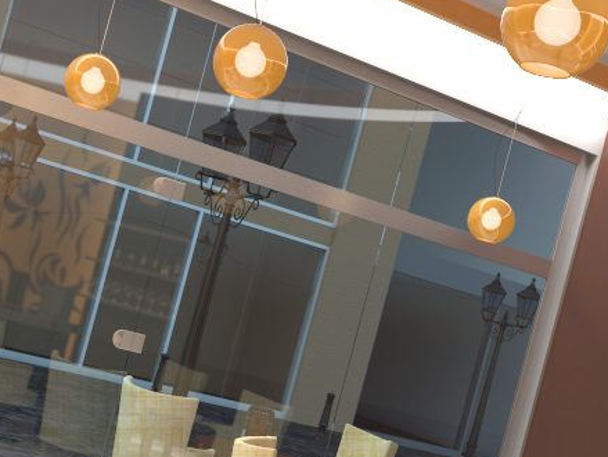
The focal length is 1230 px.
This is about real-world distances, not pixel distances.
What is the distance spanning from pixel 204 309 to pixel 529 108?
2917 millimetres

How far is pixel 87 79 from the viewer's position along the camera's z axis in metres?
6.38

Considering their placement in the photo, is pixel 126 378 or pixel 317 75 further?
pixel 317 75

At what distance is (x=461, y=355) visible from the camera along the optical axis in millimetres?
9066

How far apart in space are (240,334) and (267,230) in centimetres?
72

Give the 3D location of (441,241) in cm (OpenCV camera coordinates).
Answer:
(98, 10, 889)

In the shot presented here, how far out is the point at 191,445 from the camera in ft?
26.2

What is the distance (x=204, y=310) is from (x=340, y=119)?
1613 millimetres

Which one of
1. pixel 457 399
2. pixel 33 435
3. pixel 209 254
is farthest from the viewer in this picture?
pixel 457 399

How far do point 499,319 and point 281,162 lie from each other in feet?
7.21

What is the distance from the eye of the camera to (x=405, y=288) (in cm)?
877

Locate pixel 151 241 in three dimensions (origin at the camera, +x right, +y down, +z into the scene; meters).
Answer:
(-0.97, 0.08, 7.76)

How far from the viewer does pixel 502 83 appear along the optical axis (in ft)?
29.4

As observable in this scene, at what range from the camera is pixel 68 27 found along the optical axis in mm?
7410

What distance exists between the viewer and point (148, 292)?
7.77m

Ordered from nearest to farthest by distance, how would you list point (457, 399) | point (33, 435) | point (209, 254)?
1. point (33, 435)
2. point (209, 254)
3. point (457, 399)

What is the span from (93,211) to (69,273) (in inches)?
16.2

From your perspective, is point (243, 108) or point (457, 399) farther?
point (457, 399)

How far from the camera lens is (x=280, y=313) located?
325 inches

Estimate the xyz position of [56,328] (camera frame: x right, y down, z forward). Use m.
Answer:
(-1.53, 0.62, 7.47)

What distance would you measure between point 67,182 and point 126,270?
2.23 ft

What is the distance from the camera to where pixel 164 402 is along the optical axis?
787 cm

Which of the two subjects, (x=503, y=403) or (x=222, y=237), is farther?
(x=503, y=403)
